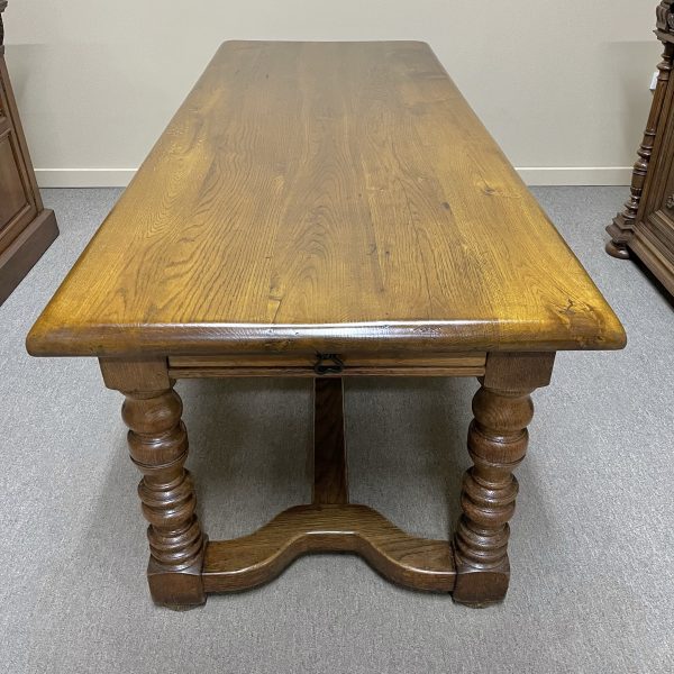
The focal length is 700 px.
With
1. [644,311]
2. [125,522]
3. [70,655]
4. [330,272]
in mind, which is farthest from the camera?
[644,311]

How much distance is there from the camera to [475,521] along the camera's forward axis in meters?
1.12

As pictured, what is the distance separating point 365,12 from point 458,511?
1965 mm

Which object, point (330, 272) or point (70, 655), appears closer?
point (330, 272)

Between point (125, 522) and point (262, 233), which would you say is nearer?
point (262, 233)

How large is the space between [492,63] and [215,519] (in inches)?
82.1

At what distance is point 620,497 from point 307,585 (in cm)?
67

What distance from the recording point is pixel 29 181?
2301 millimetres

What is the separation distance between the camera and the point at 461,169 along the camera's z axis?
126 centimetres

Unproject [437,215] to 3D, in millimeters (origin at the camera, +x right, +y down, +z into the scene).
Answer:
(158, -192, 1103)

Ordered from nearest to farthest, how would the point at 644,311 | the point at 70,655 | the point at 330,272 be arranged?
1. the point at 330,272
2. the point at 70,655
3. the point at 644,311

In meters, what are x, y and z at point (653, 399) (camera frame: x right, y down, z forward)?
(0.77, 0.15, 1.71)

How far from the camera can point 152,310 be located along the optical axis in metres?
0.87

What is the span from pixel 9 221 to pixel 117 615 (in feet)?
4.78

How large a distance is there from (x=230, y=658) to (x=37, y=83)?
237 cm

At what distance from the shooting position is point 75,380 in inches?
70.0

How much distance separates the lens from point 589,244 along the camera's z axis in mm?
2434

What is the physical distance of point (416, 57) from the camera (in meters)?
1.96

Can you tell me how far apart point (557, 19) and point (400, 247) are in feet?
6.67

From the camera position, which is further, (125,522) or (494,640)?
(125,522)

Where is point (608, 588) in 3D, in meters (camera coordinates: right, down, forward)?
(0.48, 0.44, 1.24)

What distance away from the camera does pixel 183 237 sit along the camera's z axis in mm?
1036

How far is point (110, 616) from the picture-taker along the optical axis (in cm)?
119
